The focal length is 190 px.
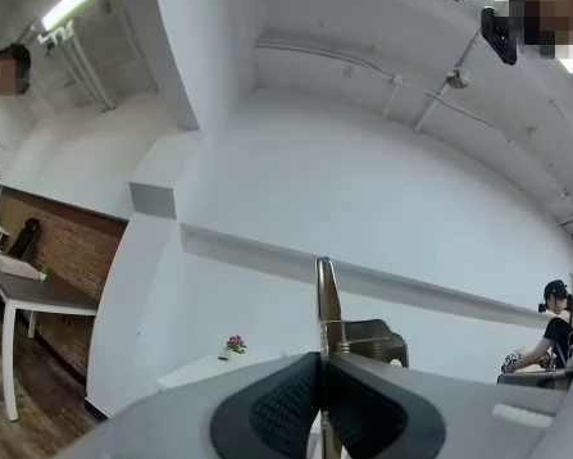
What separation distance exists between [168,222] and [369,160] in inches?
61.68

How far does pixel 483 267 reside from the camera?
107.9 cm

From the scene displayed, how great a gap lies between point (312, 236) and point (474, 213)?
62.40 inches

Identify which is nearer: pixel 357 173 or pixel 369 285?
pixel 369 285

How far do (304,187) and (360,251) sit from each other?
589 mm

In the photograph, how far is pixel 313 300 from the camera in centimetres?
119.3

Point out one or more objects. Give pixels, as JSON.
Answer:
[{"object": "thin flat utensil", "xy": [327, 305]}]

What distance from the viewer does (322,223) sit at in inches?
48.80

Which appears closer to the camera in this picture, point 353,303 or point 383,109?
point 353,303

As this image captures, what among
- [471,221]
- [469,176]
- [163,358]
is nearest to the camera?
[163,358]

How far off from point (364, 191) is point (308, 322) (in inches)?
39.79

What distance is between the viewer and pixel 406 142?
1.629 m

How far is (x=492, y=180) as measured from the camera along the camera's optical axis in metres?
1.517

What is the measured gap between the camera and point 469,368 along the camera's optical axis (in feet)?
2.876

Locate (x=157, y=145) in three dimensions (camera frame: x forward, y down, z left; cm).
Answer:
(134.8, -65.0, 98.5)

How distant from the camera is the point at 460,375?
0.868 meters

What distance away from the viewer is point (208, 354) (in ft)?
3.443

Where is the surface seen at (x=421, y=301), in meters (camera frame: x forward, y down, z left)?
(1.155, 0.525, -0.999)
